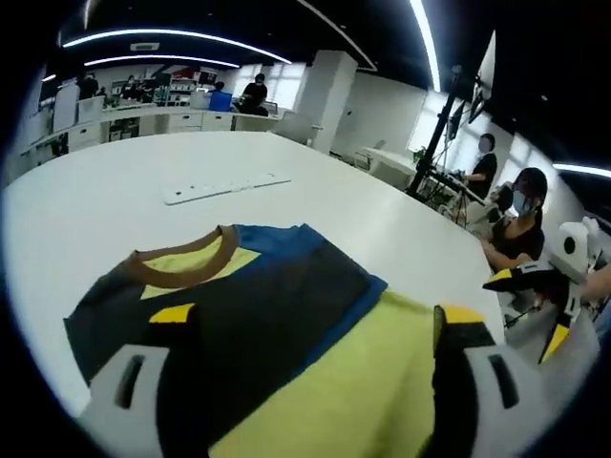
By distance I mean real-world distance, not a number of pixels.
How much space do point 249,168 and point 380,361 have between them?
1.537 ft

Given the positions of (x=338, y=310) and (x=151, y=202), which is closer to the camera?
(x=338, y=310)

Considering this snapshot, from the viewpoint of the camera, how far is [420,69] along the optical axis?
276.3 centimetres

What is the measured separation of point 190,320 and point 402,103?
16.616 ft

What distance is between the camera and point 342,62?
3094mm

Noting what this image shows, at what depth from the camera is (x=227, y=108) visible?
1952 mm

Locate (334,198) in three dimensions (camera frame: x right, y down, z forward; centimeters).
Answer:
(4.5, -5.7, 44.4)

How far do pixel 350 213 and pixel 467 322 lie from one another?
0.347 metres

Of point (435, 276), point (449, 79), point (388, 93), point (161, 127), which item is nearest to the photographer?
point (435, 276)

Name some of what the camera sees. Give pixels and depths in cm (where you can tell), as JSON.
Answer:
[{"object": "T-shirt", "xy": [276, 315], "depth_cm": 16.5}, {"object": "white table", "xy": [115, 191]}, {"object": "long white strip", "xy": [224, 186], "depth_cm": 35.1}, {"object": "tripod", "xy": [437, 134], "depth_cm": 75.6}]

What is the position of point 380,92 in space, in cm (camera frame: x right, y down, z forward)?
(158.2, -317.4, 386.3)

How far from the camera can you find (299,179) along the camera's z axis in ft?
1.595

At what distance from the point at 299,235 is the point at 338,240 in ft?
0.217

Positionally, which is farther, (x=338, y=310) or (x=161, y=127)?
(x=161, y=127)

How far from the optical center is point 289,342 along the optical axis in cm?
14.7

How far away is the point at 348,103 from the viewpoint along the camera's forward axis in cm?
432.5

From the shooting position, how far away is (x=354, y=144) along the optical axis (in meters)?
4.580

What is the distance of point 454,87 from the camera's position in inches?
24.39
